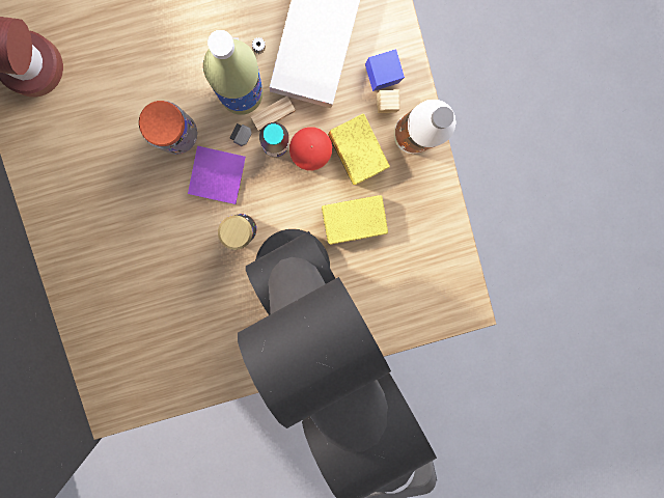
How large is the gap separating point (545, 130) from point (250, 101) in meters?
1.35

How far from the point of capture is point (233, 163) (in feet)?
3.16

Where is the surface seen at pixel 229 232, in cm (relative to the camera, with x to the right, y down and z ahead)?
(-15.6, -2.5, 85.0)

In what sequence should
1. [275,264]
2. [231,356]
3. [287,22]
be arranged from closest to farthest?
[275,264] < [287,22] < [231,356]

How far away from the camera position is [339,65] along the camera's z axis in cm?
93.7

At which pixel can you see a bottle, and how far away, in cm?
[232,73], 74.2 cm

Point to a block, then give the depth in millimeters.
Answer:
[384, 70], 937 millimeters

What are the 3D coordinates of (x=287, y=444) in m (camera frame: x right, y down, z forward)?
(-0.154, 0.677, 1.940)

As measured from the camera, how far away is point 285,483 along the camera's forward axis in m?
1.95

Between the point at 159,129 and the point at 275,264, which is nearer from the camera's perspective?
the point at 275,264

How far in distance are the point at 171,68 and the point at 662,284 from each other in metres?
1.81

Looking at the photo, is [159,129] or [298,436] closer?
[159,129]

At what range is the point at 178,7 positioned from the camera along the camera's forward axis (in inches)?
37.23

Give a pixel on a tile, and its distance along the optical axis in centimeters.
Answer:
(216, 174), 96.4 centimeters

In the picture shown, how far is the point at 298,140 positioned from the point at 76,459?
641 millimetres

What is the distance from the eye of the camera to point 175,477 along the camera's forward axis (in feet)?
6.29

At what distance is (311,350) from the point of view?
1.554 feet

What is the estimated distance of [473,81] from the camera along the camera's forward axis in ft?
6.20

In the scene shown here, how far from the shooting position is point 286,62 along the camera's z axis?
0.93 m

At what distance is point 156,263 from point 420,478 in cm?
57.2
